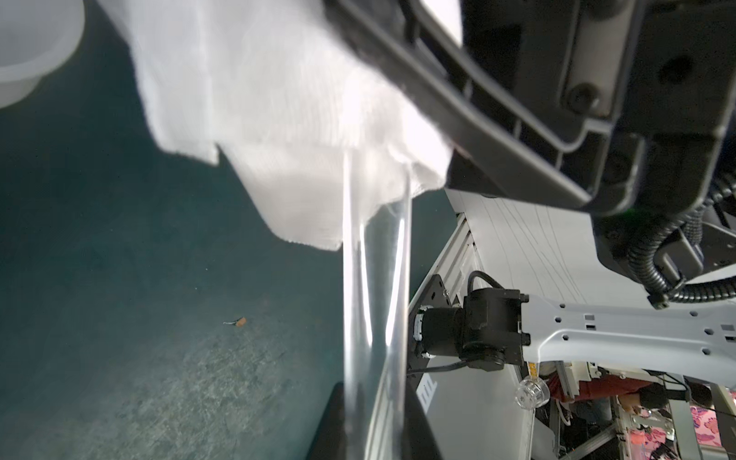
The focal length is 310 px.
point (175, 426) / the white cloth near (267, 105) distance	9.6 inches
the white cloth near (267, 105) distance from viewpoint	2.0 inches
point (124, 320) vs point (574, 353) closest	point (124, 320)
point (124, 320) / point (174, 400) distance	2.4 inches
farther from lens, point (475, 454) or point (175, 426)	point (475, 454)
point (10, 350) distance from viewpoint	6.3 inches
